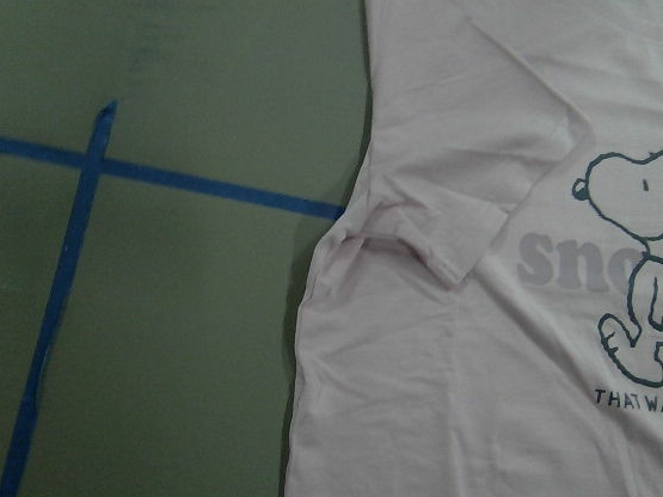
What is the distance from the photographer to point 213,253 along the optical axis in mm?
328

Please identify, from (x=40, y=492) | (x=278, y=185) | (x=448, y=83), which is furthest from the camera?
(x=448, y=83)

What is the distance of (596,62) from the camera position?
0.41 metres

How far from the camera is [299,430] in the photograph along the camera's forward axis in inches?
12.50

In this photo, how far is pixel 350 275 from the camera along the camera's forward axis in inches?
13.40

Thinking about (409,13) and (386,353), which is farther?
(409,13)

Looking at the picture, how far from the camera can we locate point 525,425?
34.6cm

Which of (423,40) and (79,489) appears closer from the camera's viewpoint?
(79,489)

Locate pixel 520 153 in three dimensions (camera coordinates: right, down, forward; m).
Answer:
(0.130, -0.065, 0.383)

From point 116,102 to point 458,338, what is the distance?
9.97 inches

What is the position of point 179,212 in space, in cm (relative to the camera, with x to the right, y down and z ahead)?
(-8.9, -2.1, 32.9)

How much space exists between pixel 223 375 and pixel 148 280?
0.07 metres

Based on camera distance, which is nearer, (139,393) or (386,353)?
(139,393)

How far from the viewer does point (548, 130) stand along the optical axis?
1.285 feet

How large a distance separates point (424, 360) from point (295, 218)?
0.387 feet

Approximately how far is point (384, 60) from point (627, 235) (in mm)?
209

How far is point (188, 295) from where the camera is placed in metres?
0.32

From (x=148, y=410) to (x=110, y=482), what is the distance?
0.04 metres

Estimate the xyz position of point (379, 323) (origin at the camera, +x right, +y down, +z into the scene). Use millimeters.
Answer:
(29, 46, 339)

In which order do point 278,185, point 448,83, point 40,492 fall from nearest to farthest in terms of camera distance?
1. point 40,492
2. point 278,185
3. point 448,83

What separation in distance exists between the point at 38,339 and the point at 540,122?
347 mm

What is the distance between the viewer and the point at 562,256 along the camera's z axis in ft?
1.23

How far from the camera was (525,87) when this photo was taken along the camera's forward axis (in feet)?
1.29
